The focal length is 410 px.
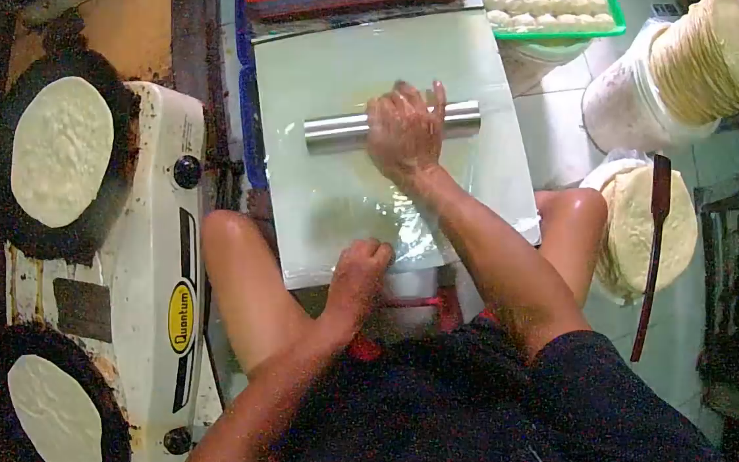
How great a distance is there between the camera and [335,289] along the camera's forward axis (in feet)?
1.693

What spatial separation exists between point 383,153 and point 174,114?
31.5 cm

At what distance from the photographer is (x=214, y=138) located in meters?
0.970

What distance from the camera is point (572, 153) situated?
1080 mm

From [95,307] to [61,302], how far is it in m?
0.076

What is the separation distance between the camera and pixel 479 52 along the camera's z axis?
0.603m

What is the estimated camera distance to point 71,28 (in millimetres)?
549

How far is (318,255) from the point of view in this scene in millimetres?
601

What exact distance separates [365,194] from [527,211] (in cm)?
24.8

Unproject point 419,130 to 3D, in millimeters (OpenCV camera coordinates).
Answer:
(66, -130, 516)

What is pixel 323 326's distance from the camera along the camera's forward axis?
1.596 feet

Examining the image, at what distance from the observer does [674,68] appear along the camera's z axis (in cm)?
62.6

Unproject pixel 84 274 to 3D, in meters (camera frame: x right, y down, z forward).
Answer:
(-0.437, 0.085, 0.516)

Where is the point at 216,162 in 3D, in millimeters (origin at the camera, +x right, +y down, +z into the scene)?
(-386, -167, 964)

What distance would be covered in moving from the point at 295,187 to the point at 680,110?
80.5 centimetres

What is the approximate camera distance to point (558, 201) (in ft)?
1.949
